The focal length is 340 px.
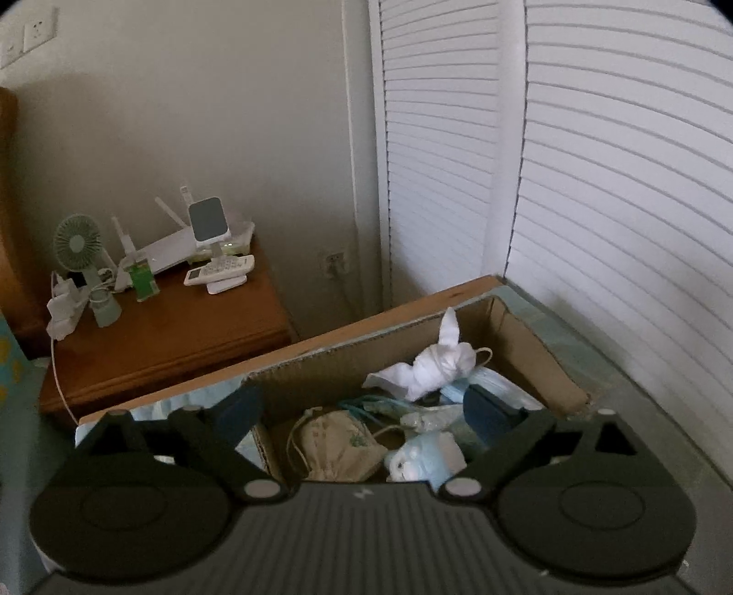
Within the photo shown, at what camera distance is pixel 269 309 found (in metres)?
0.520

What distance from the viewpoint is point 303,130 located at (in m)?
0.715

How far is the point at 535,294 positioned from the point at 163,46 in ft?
2.781

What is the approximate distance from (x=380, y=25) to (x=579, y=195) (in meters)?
0.592

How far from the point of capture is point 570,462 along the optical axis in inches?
2.41

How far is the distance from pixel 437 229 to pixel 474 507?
65.2 centimetres

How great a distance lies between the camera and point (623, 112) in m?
0.210

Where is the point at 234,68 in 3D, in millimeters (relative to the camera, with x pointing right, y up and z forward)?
(-278, 521, 570)

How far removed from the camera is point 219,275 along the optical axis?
1.856ft

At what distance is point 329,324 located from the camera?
1058mm

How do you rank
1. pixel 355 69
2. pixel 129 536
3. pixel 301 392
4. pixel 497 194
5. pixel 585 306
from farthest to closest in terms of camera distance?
pixel 355 69 > pixel 497 194 > pixel 585 306 > pixel 301 392 > pixel 129 536

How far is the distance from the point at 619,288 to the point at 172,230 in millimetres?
847

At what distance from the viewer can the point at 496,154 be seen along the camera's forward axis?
0.391 metres

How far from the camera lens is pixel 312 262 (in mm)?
925

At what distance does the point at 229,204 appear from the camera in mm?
738

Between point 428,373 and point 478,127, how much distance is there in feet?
1.305

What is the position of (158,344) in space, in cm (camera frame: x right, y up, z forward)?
(-31.7, -5.7, 46.1)

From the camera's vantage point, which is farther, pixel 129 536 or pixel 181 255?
pixel 181 255

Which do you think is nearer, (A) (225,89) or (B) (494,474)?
(B) (494,474)

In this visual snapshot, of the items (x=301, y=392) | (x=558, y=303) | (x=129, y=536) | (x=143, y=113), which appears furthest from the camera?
(x=143, y=113)

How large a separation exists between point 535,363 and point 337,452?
0.567 feet

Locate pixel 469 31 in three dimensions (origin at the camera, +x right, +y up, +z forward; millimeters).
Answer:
(159, 408, 362)

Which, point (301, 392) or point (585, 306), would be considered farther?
point (585, 306)
